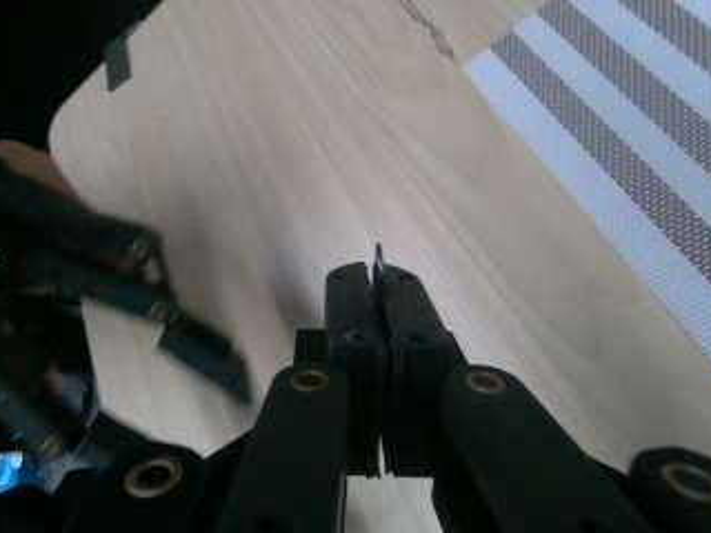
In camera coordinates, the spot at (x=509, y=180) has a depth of 20 cm.
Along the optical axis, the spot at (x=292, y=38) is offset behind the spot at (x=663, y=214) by 10 cm.
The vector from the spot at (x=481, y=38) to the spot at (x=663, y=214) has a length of 11 cm.
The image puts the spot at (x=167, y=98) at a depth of 31 cm.
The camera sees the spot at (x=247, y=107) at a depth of 28 cm.
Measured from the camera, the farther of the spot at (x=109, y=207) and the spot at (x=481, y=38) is the spot at (x=109, y=207).
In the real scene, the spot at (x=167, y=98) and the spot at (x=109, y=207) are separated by 8 cm, point to point.
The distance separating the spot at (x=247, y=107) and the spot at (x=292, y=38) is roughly 5 cm.
